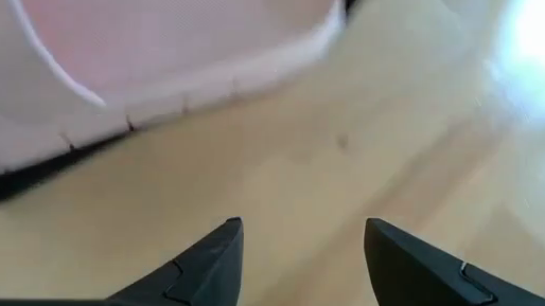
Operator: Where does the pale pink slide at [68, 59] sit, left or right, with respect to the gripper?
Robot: Left
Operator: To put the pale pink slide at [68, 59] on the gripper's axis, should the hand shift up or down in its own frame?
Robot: Up
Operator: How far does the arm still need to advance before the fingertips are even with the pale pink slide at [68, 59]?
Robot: 6.2 cm
